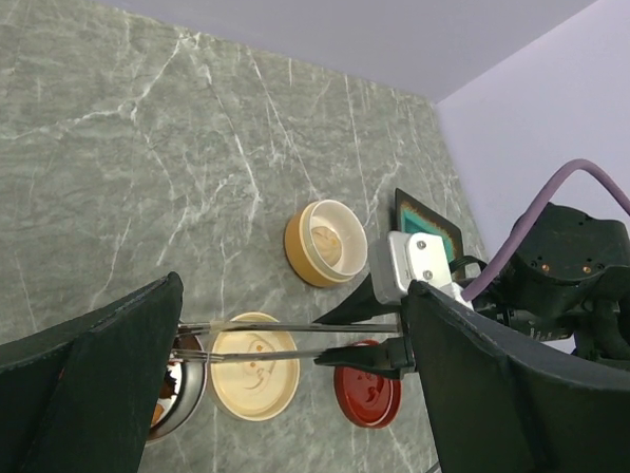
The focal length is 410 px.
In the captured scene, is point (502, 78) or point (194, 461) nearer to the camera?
point (194, 461)

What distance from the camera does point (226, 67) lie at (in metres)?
0.610

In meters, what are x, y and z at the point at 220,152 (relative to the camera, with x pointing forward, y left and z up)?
(0.548, 0.126, 0.111)

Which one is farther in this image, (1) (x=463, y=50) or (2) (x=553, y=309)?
(1) (x=463, y=50)

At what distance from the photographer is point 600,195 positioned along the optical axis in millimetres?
859

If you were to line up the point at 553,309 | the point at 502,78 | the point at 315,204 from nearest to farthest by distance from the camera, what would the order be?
the point at 553,309
the point at 315,204
the point at 502,78

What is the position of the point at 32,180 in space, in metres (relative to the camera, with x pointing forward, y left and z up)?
(0.385, 0.269, 0.054)

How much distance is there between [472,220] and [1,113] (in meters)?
0.908

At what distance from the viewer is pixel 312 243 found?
1.734ft

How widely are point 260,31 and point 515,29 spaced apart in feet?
1.839

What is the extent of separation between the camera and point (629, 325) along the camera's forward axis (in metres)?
0.286

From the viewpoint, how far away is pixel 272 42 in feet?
2.229

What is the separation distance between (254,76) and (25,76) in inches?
12.52

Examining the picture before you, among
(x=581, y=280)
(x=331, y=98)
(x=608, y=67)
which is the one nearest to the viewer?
(x=581, y=280)

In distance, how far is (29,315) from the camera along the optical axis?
0.349m

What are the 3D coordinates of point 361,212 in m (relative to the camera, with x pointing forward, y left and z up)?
(0.708, -0.079, 0.040)

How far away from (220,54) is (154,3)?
0.108m

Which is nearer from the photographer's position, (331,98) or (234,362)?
(234,362)

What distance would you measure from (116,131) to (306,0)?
352mm

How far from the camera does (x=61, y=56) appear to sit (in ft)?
1.461

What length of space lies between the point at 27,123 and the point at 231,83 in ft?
0.930

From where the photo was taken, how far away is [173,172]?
0.491 meters

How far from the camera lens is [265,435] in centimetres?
45.7
